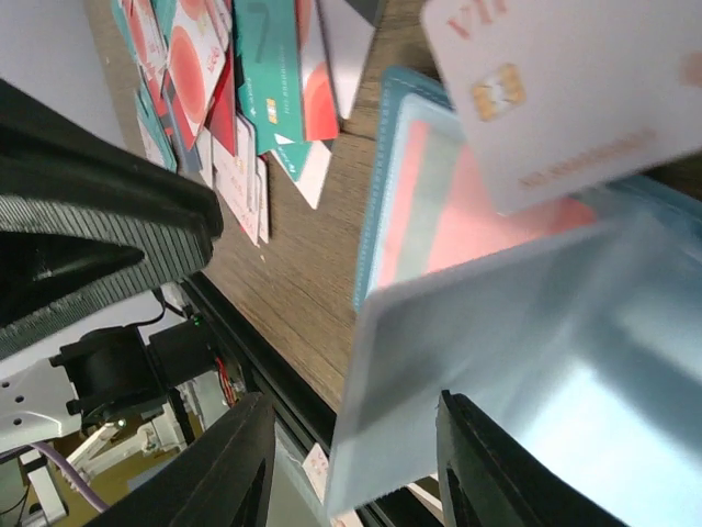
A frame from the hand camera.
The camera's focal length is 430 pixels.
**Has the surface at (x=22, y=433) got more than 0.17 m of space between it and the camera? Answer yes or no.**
Yes

